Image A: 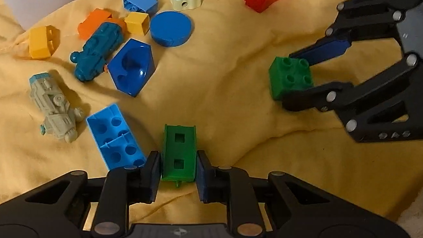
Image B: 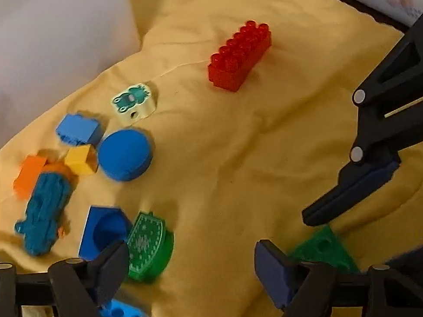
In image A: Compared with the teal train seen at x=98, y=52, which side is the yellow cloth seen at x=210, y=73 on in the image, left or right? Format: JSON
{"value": "right"}
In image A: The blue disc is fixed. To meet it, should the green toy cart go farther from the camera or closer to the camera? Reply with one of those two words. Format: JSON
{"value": "farther"}
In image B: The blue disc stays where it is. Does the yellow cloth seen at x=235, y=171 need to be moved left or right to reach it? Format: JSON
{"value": "left"}
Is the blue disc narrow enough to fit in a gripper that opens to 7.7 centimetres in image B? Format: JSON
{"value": true}
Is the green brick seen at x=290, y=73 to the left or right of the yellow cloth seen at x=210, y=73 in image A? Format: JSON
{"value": "right"}
